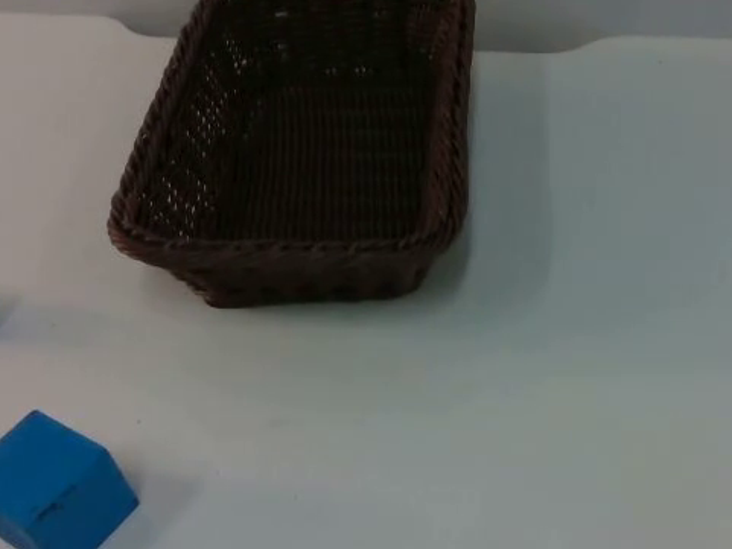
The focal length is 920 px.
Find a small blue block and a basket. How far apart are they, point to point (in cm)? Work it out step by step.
Small blue block: at (60, 495), depth ≈ 42.0 cm
Basket: at (297, 171), depth ≈ 64.0 cm
Difference across the image ≈ 20.7 cm
Depth difference = 64.0 - 42.0 = 22.0 cm
Total distance = √(difference across the image² + depth difference²) = √(20.7² + 22.0²) = 30.2 cm
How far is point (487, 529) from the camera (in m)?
0.451
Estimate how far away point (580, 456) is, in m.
0.476
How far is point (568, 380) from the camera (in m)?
0.509
